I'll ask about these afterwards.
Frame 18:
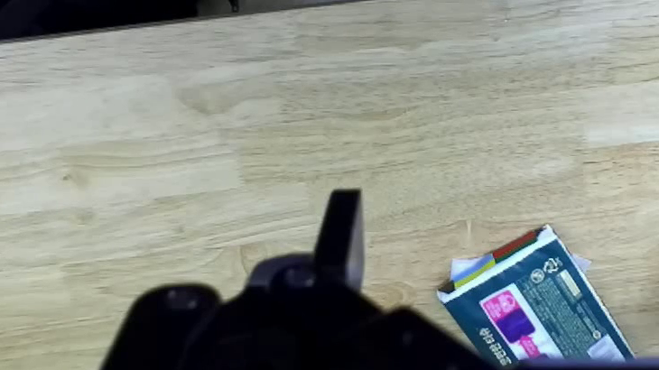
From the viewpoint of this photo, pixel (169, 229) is 23.1 inches away.
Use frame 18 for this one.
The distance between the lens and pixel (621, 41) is 19.0 inches.
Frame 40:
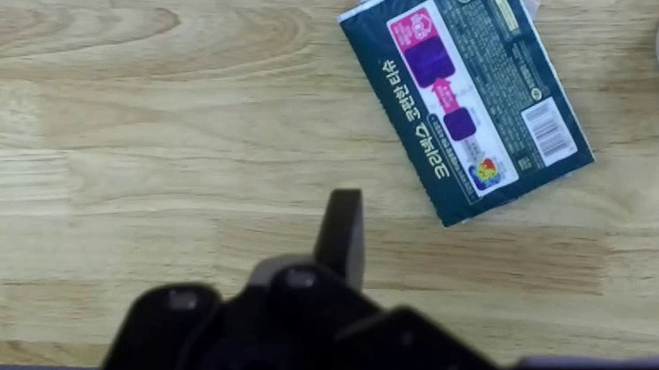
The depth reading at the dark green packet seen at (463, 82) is 16.3 inches.
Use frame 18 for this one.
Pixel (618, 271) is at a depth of 21.9 inches.
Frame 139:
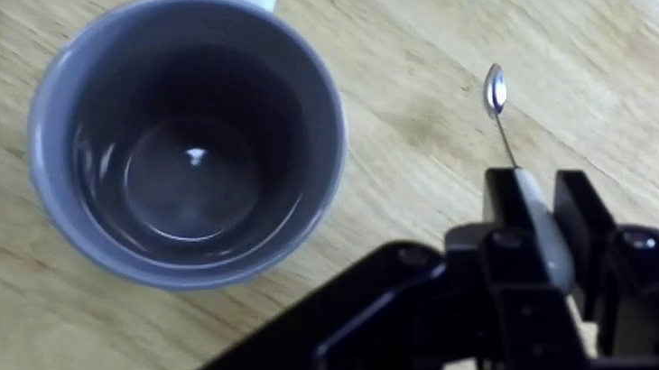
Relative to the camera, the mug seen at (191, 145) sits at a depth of 12.4 inches.
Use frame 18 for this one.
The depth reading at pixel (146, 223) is 23.1 inches.
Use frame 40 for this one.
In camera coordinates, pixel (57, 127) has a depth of 20.2 inches.
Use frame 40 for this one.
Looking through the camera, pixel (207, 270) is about 20.4 inches away.
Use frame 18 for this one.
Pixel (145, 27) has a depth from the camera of 20.6 inches.
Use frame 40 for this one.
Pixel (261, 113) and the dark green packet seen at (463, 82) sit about 5.8 inches from each other.
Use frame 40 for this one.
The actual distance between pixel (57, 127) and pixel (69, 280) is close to 4.6 inches.
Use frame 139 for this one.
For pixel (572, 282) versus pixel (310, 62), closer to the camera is pixel (572, 282).
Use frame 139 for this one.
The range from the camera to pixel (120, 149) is 11.2 inches.
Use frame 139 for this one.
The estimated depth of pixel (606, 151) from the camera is 14.3 inches.
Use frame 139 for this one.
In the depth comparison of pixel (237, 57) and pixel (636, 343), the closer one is pixel (636, 343).
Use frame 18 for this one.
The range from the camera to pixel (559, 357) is 21.9 inches.
